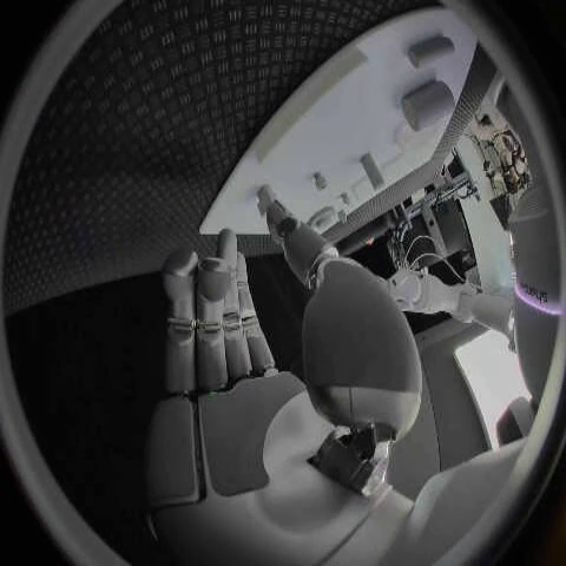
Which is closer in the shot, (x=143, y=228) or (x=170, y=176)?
(x=170, y=176)

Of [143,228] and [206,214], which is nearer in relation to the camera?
[143,228]

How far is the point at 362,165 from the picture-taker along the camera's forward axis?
173 mm

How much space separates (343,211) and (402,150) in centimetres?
18.7

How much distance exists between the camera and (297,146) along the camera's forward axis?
0.359 feet

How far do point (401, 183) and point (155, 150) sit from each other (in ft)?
1.781

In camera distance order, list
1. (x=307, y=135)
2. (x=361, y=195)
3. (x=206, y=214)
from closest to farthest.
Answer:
(x=307, y=135) → (x=206, y=214) → (x=361, y=195)

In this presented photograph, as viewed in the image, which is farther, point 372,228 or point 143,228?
point 372,228

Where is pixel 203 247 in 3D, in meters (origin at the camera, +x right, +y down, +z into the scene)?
(-0.112, -0.042, 0.222)

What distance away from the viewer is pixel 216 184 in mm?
130

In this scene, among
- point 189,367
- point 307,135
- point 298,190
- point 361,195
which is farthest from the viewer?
point 361,195

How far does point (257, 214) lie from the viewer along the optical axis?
0.699 ft

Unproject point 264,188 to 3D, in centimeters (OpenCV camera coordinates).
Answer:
(-1.5, -8.1, 16.0)

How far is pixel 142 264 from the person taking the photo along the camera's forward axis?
15.9 cm

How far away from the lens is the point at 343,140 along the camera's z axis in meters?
0.119

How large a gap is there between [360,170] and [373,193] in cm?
20.5

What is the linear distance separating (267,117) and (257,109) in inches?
0.42

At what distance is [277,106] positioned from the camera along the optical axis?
0.291 ft

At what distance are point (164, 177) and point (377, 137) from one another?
211 millimetres

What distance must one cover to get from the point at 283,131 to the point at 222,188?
2.89 inches

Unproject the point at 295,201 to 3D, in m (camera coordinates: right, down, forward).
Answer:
(0.025, -0.094, 0.220)

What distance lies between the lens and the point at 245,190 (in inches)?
6.10

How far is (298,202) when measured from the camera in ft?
0.751
